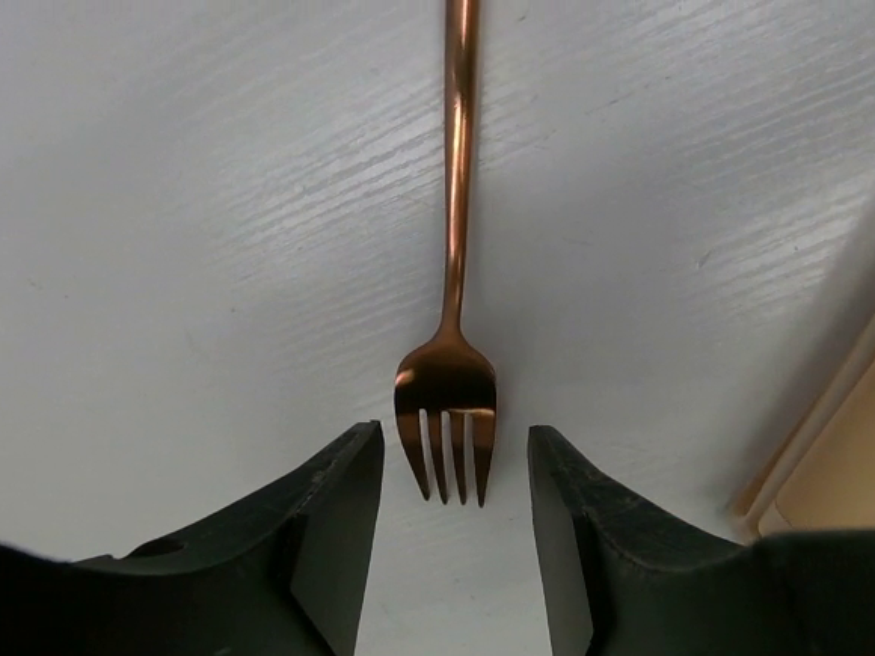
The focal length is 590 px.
What depth does the camera see the fork at (444, 380) at? Looks like 0.155 m.
